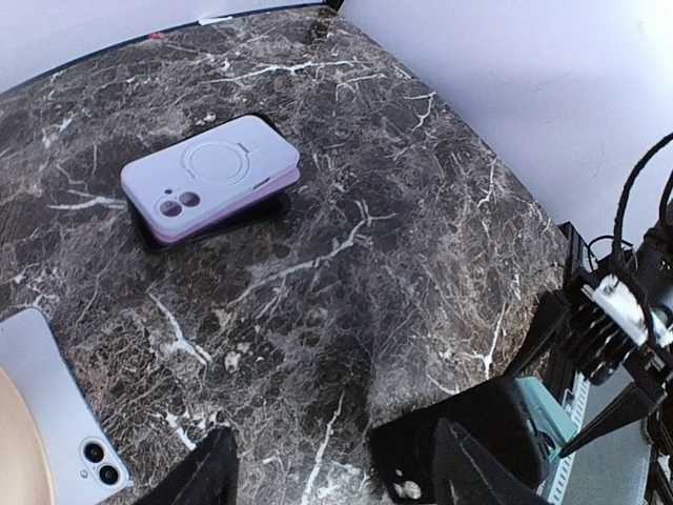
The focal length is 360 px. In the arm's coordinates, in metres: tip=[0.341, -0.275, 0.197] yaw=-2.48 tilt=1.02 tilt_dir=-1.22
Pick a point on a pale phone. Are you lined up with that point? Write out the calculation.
Pale phone: at (185, 186)
Going straight down, the gripper lands at: (225, 441)
Error right in the picture ≈ -0.061 m
Error up in the picture ≈ 0.176 m
Picture right, in the arm's axes = (cos(yaw), sin(yaw)) = (cos(-2.48), sin(-2.48)) = (-0.789, -0.614)
Picture up, in the arm's axes = (-sin(yaw), cos(yaw)) = (0.614, -0.789)
Move = error right × picture right + error up × picture up = -0.061 × (-0.789, -0.614) + 0.176 × (0.614, -0.789) = (0.156, -0.101) m
Goal = tip + move = (0.341, -0.275) + (0.156, -0.101) = (0.497, -0.376) m
Distance to move = √(0.156² + (-0.101)²) = 0.186 m
Lined up (within 0.02 m)? 0.186 ≥ 0.02, so no
